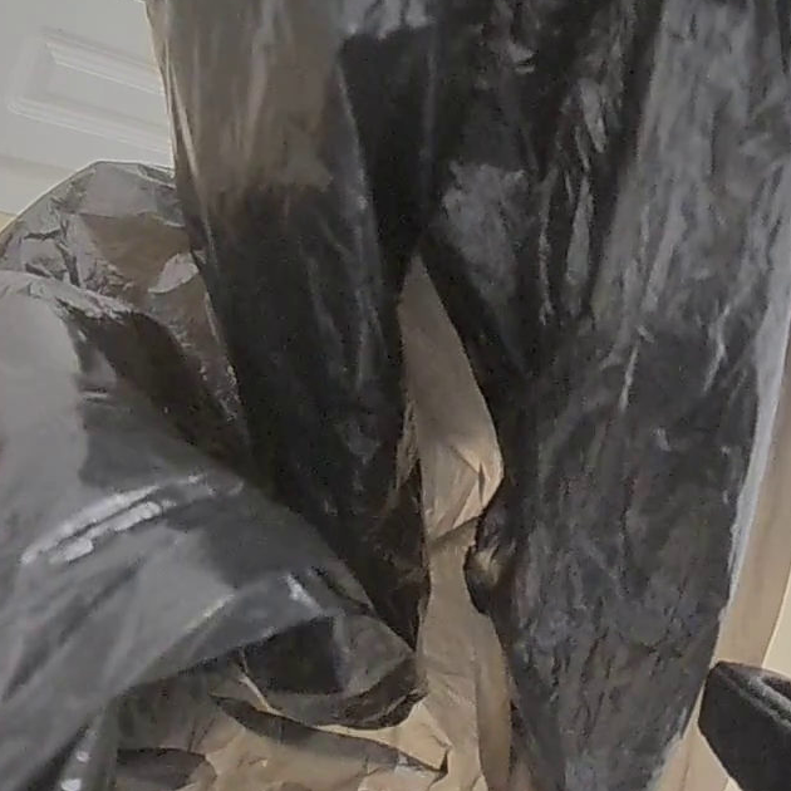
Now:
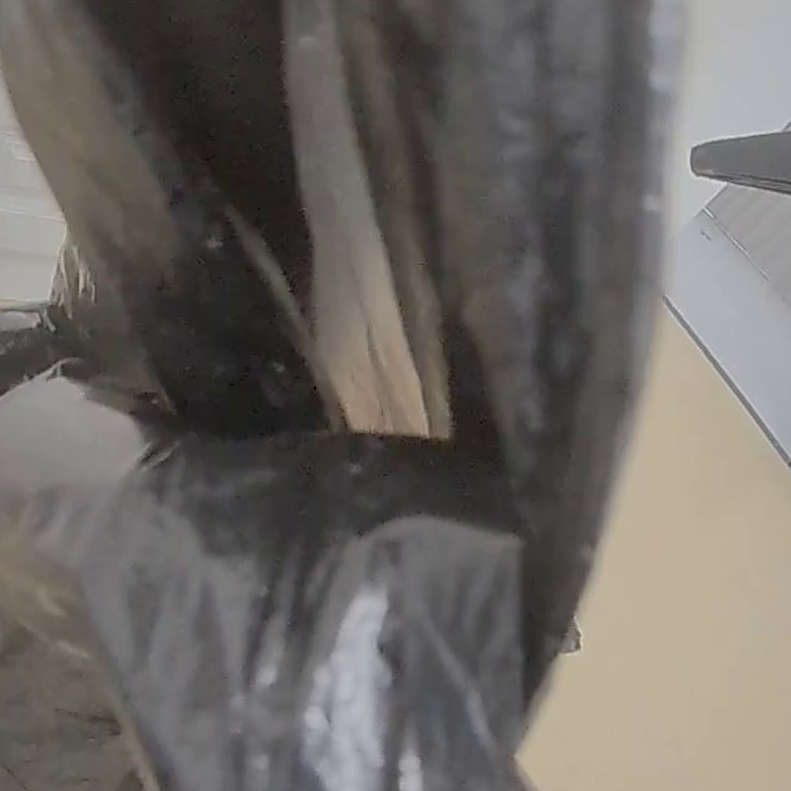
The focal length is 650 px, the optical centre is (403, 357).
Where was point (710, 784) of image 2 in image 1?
out of view
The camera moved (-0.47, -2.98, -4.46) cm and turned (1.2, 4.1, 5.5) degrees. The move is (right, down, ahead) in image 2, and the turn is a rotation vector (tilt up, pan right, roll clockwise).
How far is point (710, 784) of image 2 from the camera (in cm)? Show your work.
Same point in image 1: out of view, so can't triangulate
Depth ≈ 76.1 cm
